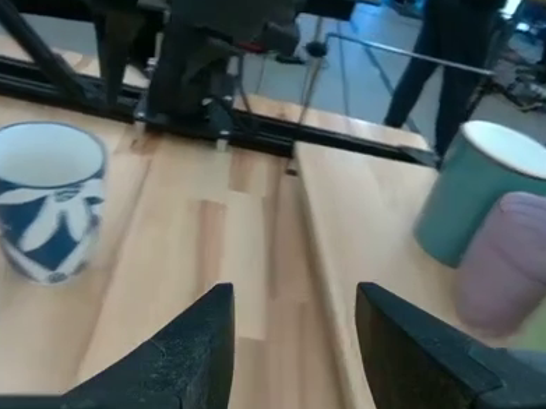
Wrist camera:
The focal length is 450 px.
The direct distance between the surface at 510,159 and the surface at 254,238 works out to 246 millimeters.
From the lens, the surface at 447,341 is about 74 millimeters away.
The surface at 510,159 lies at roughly 386 millimeters from the camera.
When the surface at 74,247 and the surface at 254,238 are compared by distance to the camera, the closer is the surface at 74,247.
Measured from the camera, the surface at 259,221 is 499 millimeters away.
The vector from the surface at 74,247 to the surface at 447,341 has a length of 322 millimeters.
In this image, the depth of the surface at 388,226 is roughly 476 millimeters.
